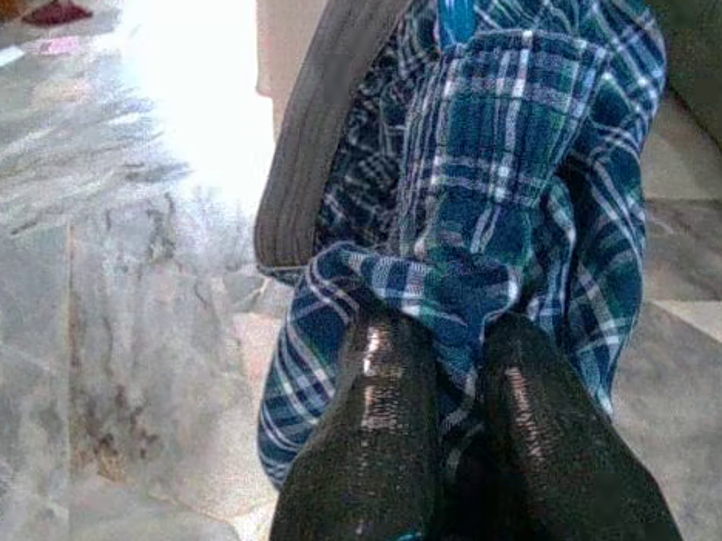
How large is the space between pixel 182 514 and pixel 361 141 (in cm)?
88.7

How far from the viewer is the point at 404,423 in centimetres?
6.4

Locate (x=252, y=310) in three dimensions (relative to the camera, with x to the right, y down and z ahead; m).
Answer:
(-0.204, 0.077, 1.198)

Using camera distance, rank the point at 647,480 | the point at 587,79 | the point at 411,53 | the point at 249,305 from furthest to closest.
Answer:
the point at 249,305 → the point at 411,53 → the point at 587,79 → the point at 647,480

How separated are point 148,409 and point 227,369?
142 mm

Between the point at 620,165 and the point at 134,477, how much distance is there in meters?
1.001

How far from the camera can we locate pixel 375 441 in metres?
0.062

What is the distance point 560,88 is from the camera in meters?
0.096

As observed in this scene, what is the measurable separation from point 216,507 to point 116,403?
27.4cm

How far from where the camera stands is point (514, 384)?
0.072 meters

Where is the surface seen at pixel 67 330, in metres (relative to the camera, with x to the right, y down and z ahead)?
(-0.544, 0.113, 1.193)

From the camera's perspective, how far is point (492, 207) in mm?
92

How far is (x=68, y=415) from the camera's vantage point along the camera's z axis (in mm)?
1062

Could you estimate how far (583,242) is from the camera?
11.9cm

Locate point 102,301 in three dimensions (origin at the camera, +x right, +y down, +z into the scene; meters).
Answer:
(-0.498, 0.061, 1.242)

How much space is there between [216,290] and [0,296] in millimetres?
424

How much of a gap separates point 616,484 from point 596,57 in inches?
2.73

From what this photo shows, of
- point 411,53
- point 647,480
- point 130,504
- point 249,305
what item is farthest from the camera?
point 249,305

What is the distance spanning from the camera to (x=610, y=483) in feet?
0.194

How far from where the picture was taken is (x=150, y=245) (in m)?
1.347

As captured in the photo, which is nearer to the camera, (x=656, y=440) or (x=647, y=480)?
(x=647, y=480)

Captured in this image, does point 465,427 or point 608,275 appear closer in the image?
point 465,427

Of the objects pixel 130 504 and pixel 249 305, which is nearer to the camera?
pixel 130 504
